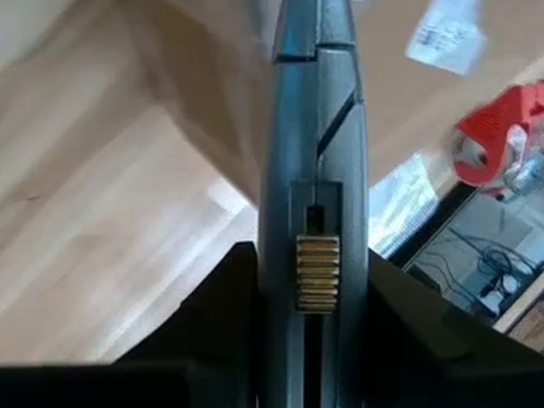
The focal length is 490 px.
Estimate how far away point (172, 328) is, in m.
0.067
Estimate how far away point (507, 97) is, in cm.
39.8
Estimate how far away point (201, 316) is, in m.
0.071
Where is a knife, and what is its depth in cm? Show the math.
Location: (315, 109)
Edges: (262, 184), (365, 184)
Span in the image = 365 - 262 = 103 px
True span ≈ 1.7 cm
Depth = focal length × true span / span in the image = 490 × 1.7 / 103 = 8.1 cm
